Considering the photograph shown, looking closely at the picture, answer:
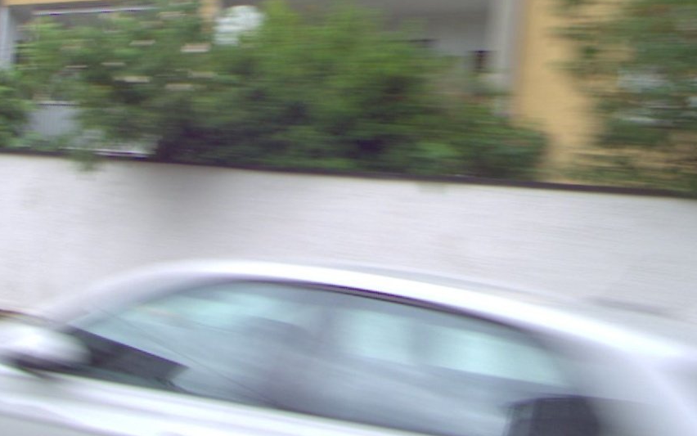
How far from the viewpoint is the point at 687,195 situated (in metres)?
6.44

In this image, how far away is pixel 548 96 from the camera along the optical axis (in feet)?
33.2

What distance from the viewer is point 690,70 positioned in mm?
5928

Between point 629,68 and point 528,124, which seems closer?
point 629,68

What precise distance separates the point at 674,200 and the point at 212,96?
3811 millimetres

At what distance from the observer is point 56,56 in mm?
7200

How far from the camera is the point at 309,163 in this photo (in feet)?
25.2

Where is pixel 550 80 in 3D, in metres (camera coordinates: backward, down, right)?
(-10.14, -1.59, 2.40)

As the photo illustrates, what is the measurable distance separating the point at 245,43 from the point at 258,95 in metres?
0.99

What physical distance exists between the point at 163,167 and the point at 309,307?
6261 millimetres

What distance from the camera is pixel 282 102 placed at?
7.86m

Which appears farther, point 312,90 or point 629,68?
point 312,90

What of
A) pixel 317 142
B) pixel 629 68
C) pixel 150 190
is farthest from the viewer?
pixel 150 190

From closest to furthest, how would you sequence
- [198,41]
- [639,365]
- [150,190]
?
[639,365] < [198,41] < [150,190]

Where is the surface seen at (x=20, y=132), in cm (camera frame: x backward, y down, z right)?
(-1001, -105, -421)

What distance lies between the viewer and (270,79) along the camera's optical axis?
800 centimetres

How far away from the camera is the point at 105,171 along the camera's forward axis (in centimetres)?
872

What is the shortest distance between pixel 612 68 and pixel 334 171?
2.52m

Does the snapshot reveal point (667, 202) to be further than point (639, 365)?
Yes

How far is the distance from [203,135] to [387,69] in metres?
2.06

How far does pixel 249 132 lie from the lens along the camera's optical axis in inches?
317

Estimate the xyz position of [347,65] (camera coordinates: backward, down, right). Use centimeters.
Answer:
(-776, -139, -3)

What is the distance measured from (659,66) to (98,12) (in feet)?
15.7
